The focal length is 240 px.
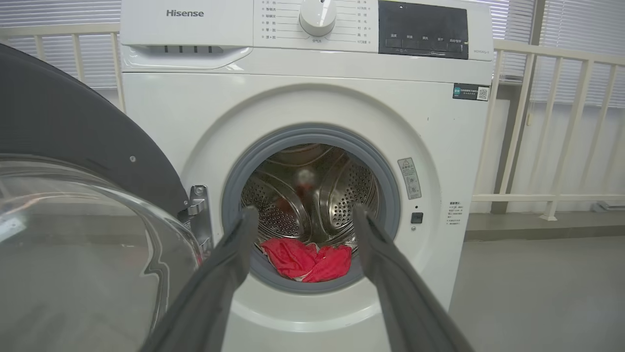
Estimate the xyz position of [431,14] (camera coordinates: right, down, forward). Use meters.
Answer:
(0.186, -0.272, 0.363)

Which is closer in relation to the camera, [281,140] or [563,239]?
[281,140]

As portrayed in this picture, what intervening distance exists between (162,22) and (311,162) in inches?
19.86

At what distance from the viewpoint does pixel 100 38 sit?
106.9cm

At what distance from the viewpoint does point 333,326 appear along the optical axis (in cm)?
48.7

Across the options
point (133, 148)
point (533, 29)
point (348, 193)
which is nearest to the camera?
point (133, 148)

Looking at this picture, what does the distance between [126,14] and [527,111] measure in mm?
1934

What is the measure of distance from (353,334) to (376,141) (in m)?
0.394

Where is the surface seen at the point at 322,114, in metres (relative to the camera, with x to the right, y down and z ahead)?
(0.015, -0.120, 0.392)

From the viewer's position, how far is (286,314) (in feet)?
1.594

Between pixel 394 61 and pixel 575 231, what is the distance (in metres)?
1.821

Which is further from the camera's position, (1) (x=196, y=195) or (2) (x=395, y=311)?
(1) (x=196, y=195)

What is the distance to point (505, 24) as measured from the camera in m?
1.290

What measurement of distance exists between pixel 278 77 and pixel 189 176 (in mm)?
218

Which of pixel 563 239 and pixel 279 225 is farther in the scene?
pixel 563 239

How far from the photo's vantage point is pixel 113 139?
242 millimetres

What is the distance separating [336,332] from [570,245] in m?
1.615

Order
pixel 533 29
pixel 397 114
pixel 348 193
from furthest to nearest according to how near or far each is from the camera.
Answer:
pixel 533 29 > pixel 348 193 > pixel 397 114

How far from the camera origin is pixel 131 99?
0.351m

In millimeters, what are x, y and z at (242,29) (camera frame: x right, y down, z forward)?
(-105, -234, 346)

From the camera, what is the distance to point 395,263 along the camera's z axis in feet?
0.237

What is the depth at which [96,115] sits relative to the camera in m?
0.224

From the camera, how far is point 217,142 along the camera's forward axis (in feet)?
1.287
